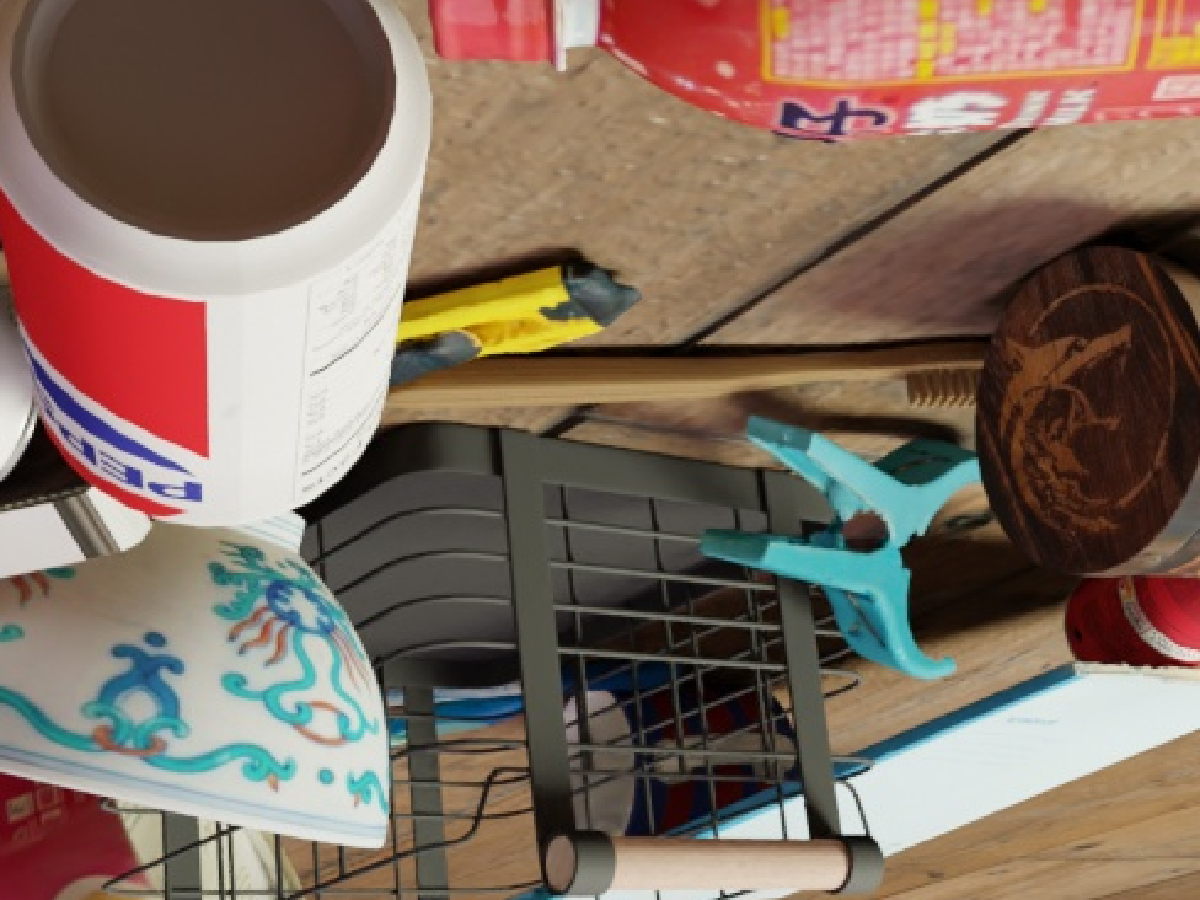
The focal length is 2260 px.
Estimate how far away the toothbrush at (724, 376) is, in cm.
58.4
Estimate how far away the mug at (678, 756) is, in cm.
90.0
